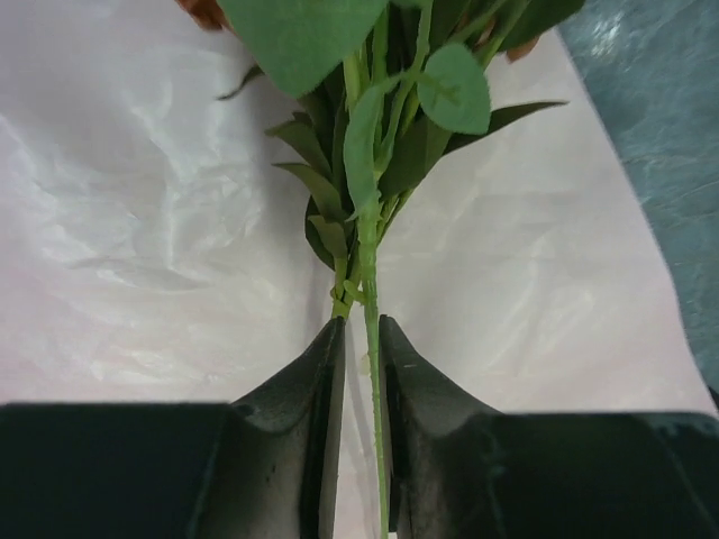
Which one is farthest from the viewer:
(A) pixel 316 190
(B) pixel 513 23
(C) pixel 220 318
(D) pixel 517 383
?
(D) pixel 517 383

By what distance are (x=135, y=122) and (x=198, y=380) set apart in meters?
0.12

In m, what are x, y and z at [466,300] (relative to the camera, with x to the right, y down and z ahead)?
(0.046, 0.013, 0.199)

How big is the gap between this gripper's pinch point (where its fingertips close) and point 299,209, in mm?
49

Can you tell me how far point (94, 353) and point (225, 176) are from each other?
0.10m

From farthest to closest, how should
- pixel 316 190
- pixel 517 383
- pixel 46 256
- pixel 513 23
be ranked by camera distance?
pixel 517 383, pixel 46 256, pixel 316 190, pixel 513 23

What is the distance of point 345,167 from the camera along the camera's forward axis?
0.378ft

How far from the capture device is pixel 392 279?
0.19 m

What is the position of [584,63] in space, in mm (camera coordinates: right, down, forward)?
(77, -73, 153)

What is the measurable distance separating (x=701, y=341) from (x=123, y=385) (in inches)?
12.03

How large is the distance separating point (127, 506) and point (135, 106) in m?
0.14

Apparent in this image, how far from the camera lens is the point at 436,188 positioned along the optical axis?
0.17 metres

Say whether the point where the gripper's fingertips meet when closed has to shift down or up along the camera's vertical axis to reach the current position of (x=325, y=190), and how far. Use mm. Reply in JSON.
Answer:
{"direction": "up", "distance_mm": 42}

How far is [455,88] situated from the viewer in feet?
0.36

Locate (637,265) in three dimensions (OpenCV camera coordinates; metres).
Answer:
(0.126, -0.003, 0.203)

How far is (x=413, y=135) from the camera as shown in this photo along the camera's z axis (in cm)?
11.8

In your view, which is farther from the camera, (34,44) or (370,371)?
(370,371)

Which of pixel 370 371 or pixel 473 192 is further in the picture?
pixel 370 371

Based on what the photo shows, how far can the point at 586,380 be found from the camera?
247 mm

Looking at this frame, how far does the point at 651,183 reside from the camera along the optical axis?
0.607ft

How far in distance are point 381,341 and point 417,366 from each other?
2.1cm

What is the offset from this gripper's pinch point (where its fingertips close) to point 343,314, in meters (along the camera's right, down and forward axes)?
(-0.007, -0.002, 0.020)

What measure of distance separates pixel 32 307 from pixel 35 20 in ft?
0.33

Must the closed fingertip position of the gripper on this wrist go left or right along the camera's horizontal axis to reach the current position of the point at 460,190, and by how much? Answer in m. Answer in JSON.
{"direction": "right", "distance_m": 0.038}

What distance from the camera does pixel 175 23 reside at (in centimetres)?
12.5

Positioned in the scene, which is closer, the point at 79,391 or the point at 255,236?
the point at 255,236

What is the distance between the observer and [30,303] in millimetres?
163
